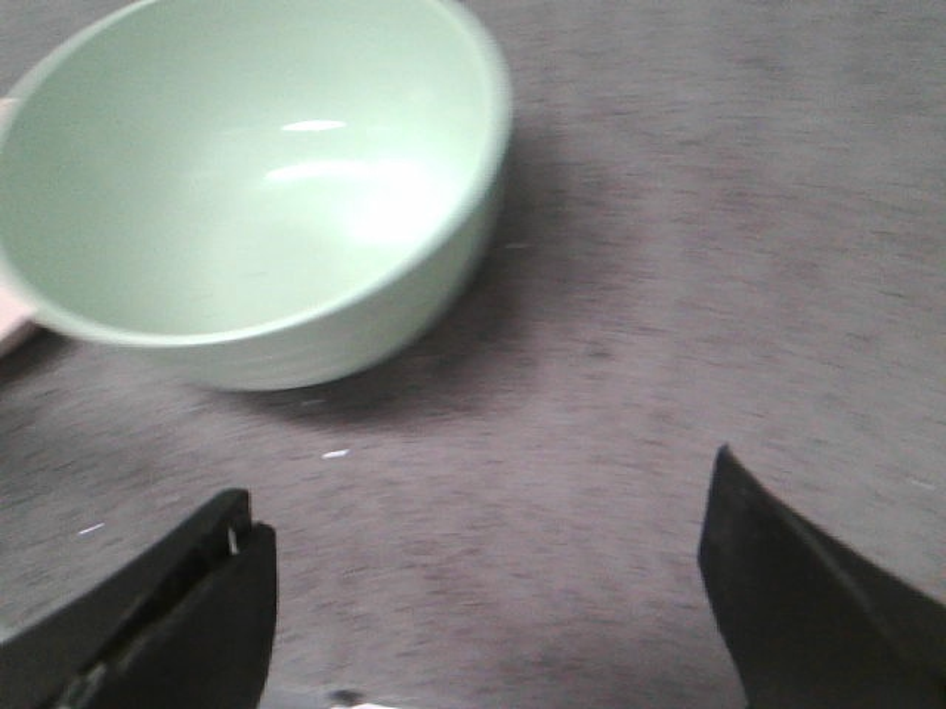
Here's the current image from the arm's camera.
[request] What left/right and up/down correction puts the bowl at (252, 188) dead ahead of the jaws? Answer in cm.
[reply] left 11.0, up 1.4
[request] How far must the end effector move forward until its tips are level with the bowl? Answer in cm. Number only.
[reply] 25.8
